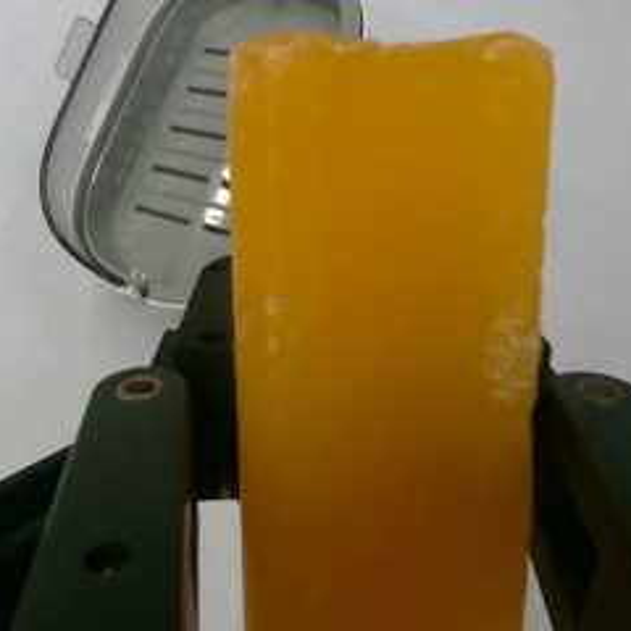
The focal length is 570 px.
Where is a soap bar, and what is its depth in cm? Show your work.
Location: (390, 135)
Opposite edges: (235, 332), (537, 332)
Span in pixels = 537 - 235 = 302 px
True span: about 3.8 cm
Distance = focal length * true span / span in pixels = 570 * 3.8 / 302 = 7.2 cm
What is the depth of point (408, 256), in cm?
6.9
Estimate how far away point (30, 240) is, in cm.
24.0
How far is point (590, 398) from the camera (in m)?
0.075
